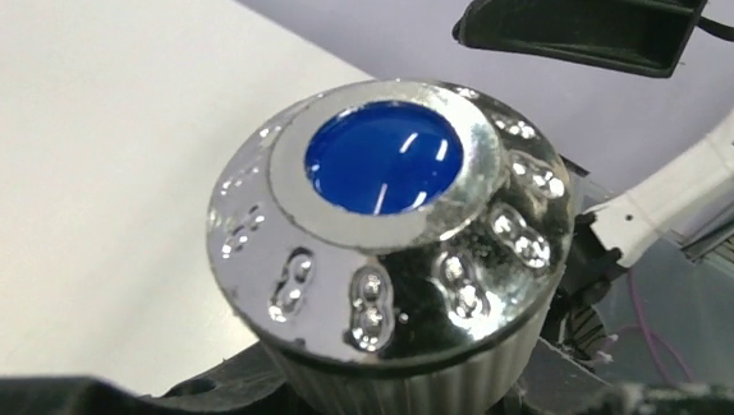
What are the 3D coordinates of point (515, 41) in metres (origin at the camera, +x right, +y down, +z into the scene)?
(0.052, -0.057, 0.187)

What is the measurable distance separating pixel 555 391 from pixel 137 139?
632mm

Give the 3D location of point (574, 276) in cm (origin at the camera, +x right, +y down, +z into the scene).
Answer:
(21.5, 7.1, 55.0)

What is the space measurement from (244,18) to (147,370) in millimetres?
531

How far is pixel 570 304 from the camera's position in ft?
1.947

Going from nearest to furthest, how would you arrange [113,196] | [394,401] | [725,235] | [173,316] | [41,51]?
1. [394,401]
2. [173,316]
3. [113,196]
4. [41,51]
5. [725,235]

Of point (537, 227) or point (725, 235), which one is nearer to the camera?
point (537, 227)

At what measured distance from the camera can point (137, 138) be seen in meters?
0.633

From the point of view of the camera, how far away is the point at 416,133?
72 mm

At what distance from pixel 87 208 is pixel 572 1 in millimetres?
512

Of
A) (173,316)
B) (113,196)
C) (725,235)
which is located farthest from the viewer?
(725,235)

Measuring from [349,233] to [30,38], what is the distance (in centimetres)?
74.1

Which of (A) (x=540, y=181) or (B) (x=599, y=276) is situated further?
(B) (x=599, y=276)

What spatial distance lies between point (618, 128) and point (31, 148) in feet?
2.408

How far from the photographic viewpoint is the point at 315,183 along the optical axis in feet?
0.222

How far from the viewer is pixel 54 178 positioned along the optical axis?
57.3cm

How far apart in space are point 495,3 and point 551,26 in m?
0.024

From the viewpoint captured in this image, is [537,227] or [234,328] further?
[234,328]

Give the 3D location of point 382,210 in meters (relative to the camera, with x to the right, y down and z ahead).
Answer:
(0.002, 0.000, 0.064)

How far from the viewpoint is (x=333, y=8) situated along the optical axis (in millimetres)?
840

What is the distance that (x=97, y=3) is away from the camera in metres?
0.746

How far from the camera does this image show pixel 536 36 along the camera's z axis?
18.8 cm

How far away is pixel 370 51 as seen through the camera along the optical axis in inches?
34.03
